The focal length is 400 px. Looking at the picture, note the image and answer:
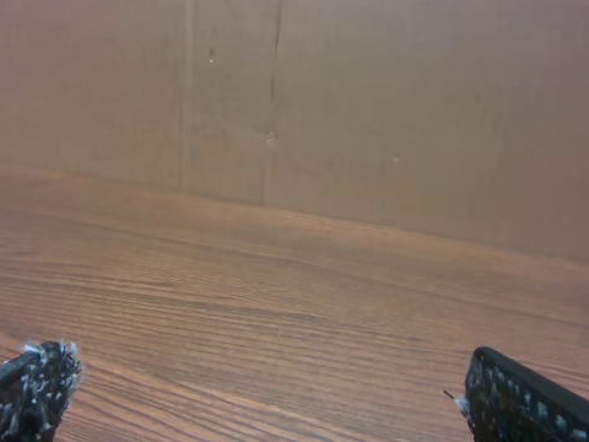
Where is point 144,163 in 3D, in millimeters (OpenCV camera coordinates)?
(-259, -98, 672)

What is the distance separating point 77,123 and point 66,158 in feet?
0.243

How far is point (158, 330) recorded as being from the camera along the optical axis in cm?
36.6

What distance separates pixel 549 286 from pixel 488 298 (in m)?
0.100

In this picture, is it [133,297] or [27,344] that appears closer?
[27,344]

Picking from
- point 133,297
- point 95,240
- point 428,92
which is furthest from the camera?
point 428,92

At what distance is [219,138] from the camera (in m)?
0.630

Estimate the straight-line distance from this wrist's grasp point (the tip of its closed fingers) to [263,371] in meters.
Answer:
0.259

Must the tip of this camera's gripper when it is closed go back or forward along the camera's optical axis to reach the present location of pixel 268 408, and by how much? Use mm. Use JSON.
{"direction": "forward", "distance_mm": 209}

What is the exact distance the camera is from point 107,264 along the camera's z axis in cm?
45.4

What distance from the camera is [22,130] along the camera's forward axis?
695mm

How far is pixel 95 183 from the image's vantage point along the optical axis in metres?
0.671

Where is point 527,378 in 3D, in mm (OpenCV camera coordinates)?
(44, 30, 78)

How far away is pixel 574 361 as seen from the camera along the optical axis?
39.1cm

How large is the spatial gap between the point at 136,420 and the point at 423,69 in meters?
0.519

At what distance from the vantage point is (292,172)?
2.057 feet

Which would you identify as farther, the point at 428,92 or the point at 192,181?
the point at 192,181

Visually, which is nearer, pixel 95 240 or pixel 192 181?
pixel 95 240

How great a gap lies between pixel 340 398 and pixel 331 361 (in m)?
0.039

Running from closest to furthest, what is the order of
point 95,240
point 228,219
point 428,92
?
point 95,240
point 428,92
point 228,219

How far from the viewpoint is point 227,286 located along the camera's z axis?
1.447 feet

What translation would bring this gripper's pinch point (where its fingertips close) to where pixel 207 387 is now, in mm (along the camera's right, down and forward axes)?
(-64, 98, 220)

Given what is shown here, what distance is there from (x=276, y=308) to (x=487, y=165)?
36.9 centimetres

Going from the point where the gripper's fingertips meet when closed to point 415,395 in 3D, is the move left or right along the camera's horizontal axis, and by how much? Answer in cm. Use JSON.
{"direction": "right", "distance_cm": 10.4}

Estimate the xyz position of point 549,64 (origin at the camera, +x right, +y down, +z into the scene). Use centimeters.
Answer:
(31.8, -19.6, 51.0)

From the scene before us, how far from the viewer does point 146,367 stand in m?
0.326

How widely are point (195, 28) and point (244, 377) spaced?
1.611 ft
